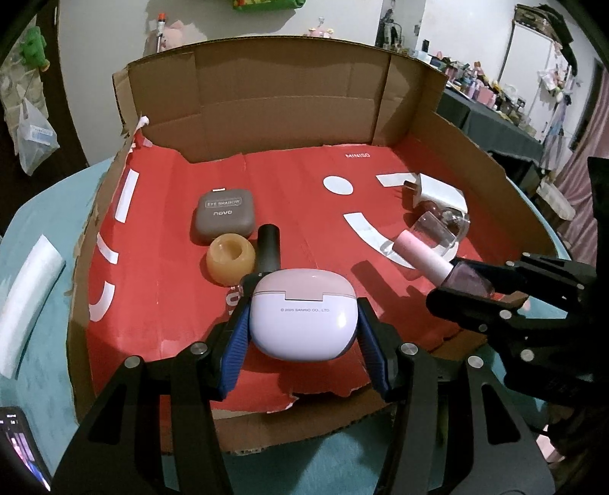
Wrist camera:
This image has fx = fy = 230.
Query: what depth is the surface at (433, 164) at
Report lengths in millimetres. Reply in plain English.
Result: In this image, the depth of the surface at (433, 164) is roughly 266 millimetres.
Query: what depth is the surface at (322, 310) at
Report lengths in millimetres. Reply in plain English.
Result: In this image, the depth of the surface at (322, 310) is roughly 99 millimetres.
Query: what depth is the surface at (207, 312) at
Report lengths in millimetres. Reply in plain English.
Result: In this image, the depth of the surface at (207, 312) is roughly 142 millimetres.
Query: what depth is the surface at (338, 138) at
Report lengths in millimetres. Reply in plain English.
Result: In this image, the depth of the surface at (338, 138) is roughly 279 millimetres.
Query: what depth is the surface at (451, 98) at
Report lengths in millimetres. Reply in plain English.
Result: In this image, the depth of the surface at (451, 98) is roughly 716 millimetres.
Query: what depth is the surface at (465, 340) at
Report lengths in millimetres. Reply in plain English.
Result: In this image, the depth of the surface at (465, 340) is roughly 121 millimetres.
